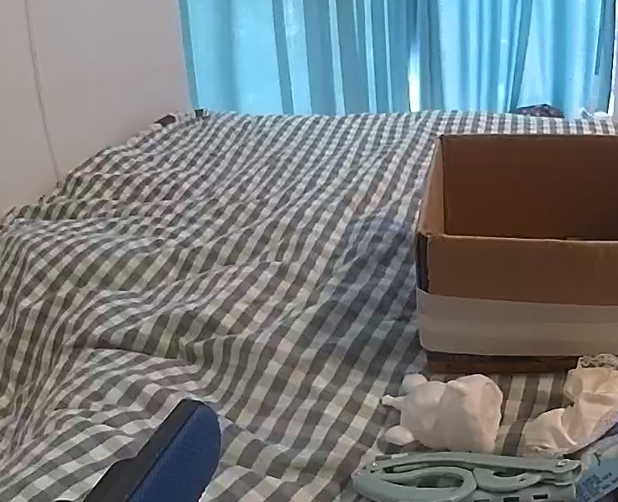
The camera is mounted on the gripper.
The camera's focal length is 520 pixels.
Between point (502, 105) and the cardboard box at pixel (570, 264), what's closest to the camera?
the cardboard box at pixel (570, 264)
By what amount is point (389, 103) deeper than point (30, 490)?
~1.834 m
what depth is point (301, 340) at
~0.364 m
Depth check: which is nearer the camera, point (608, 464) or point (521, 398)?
point (608, 464)
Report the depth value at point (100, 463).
~0.246 m
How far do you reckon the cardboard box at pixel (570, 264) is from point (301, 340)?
~0.190 m
